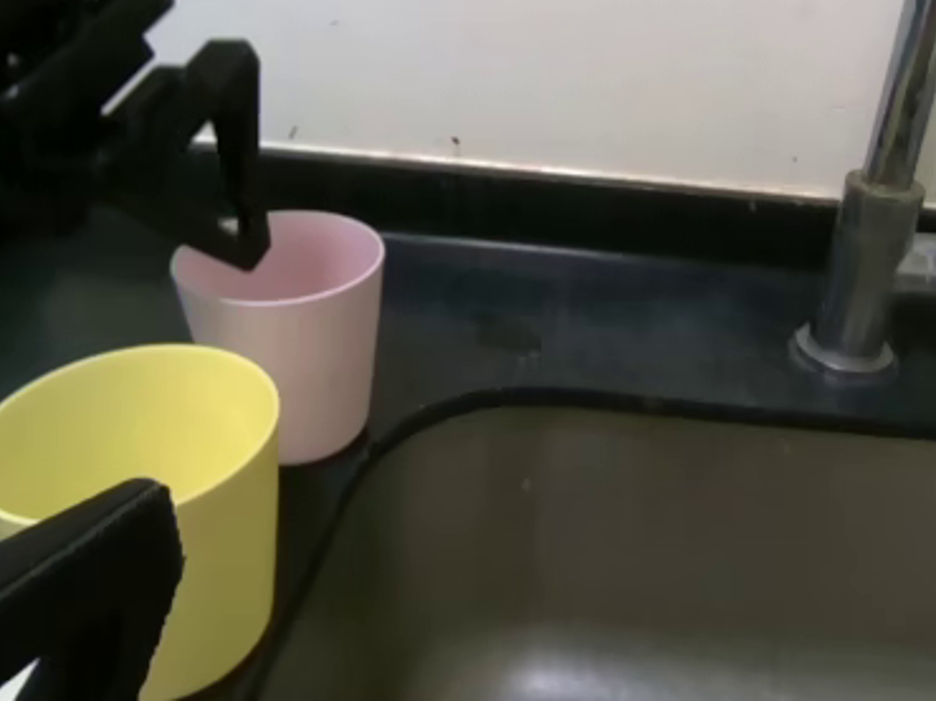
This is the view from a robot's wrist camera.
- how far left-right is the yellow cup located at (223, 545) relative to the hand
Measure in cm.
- 9.6 centimetres left
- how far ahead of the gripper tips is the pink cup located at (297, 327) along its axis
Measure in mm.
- 174 millimetres
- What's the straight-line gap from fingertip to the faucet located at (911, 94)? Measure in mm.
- 324 millimetres
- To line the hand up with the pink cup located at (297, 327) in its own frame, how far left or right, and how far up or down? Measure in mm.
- 103 millimetres left, then 85 millimetres down
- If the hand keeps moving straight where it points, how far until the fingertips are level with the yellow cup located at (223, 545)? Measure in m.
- 0.084 metres
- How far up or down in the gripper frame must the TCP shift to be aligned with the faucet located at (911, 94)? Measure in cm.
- 3.5 centimetres down
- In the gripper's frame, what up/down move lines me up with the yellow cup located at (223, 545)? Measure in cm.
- 9.5 centimetres down
